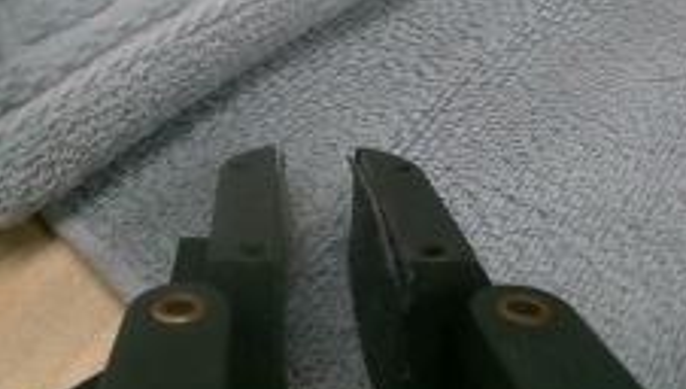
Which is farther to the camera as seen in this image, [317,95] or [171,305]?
[317,95]

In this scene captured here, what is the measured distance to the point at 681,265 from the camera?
12.6 centimetres

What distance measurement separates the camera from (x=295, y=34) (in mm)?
134

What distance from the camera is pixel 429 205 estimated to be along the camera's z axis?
0.291 ft

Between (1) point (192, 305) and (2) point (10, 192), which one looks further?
(2) point (10, 192)

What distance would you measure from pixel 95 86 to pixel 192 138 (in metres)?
0.020

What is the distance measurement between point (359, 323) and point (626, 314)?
4.8cm

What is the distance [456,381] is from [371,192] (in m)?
0.027

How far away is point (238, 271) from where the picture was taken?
2.95 inches

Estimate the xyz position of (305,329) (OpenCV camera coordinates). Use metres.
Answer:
(-0.006, 0.020, 0.100)

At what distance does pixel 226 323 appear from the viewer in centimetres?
6.7

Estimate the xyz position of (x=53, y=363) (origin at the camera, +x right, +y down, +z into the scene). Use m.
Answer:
(-0.051, 0.030, 0.111)

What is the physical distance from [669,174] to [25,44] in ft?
0.436

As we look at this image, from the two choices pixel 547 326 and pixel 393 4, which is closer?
pixel 547 326

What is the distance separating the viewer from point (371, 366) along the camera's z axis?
89 millimetres

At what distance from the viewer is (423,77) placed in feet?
0.472

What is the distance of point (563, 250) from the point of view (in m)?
0.123

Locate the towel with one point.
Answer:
(593, 104)
